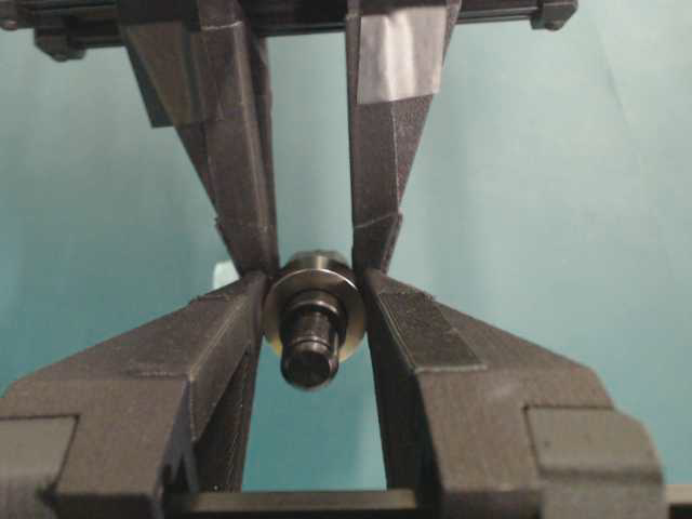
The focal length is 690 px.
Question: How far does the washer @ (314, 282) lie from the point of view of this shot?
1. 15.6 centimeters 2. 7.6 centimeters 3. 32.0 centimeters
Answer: 1

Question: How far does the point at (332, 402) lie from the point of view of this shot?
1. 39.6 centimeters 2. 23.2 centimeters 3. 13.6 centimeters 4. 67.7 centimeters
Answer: 2

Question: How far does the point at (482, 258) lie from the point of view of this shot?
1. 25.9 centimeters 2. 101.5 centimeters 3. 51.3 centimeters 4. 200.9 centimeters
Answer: 1

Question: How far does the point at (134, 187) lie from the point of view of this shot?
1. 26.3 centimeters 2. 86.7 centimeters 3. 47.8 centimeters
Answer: 1

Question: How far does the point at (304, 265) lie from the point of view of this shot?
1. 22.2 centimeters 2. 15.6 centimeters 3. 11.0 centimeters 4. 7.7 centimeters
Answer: 2

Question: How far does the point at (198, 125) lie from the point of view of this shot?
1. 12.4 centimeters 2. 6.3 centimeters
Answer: 1

